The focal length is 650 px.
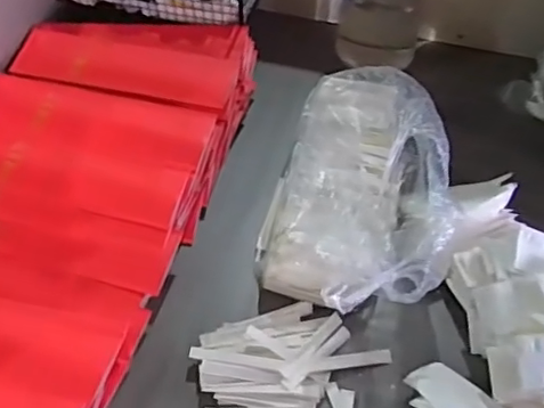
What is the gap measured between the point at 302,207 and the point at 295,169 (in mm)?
59

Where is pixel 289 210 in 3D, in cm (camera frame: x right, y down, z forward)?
(1.8, 0.7, 68.9)

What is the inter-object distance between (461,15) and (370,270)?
1.653 ft

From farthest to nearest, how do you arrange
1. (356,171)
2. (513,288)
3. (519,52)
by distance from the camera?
(519,52)
(356,171)
(513,288)

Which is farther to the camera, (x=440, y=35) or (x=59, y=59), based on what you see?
(x=440, y=35)

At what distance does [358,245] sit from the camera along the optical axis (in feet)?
2.037

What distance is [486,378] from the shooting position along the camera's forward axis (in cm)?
60.2

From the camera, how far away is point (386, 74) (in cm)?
73.2

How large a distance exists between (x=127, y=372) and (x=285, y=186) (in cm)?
25.4

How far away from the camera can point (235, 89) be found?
79.4 centimetres

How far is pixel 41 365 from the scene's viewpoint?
588 millimetres

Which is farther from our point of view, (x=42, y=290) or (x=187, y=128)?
(x=187, y=128)

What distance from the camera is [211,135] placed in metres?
0.731

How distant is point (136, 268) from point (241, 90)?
277 mm

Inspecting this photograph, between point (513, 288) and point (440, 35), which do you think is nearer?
point (513, 288)

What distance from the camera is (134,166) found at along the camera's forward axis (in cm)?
70.1

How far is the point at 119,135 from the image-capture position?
0.715 m

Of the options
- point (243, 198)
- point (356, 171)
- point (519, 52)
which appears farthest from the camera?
point (519, 52)

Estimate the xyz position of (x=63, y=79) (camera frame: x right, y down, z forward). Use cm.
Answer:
(-24.2, -14.5, 75.8)

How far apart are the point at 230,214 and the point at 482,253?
28.9 centimetres

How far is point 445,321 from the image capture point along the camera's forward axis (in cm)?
66.1

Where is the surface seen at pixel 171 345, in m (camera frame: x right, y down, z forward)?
(-0.098, 0.138, 0.633)

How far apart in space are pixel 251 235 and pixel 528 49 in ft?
1.490
